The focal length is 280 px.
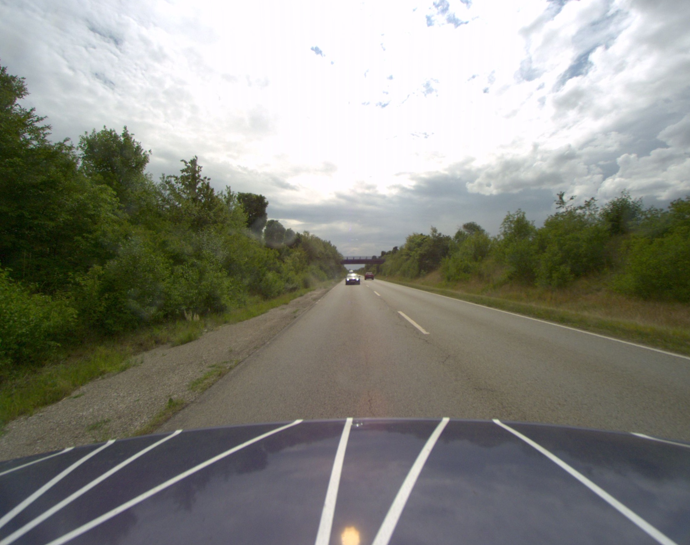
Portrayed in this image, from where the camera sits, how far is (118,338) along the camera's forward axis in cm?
702

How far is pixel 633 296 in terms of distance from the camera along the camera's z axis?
9.59 metres

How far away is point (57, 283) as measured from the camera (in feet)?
24.0

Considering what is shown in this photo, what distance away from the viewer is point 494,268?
22657mm

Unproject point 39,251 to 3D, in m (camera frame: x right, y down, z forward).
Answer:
(-9.43, -0.63, 8.97)

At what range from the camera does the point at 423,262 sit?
4275 centimetres

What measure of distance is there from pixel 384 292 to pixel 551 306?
11483 mm

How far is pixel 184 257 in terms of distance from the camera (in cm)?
1231

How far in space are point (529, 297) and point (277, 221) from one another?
32.8 metres

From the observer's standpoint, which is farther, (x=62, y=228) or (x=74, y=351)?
(x=62, y=228)

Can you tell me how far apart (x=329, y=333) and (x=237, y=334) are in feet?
9.63

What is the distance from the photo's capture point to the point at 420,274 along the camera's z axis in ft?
140

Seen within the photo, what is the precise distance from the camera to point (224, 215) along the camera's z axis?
70.4 ft

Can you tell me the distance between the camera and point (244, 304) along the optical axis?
1463cm

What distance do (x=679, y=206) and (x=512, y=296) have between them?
703 cm

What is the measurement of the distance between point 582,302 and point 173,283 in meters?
15.6

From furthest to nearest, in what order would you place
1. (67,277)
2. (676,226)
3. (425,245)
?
(425,245), (676,226), (67,277)

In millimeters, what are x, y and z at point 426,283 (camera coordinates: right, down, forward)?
(9505, 1341, 33023)

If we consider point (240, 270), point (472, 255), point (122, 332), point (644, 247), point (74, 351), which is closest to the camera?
point (74, 351)

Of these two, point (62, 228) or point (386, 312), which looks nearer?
point (62, 228)

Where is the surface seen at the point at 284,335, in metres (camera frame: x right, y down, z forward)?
(-1.66, 1.73, 7.82)

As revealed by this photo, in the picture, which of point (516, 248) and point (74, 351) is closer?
point (74, 351)

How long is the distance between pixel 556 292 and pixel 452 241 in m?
28.5
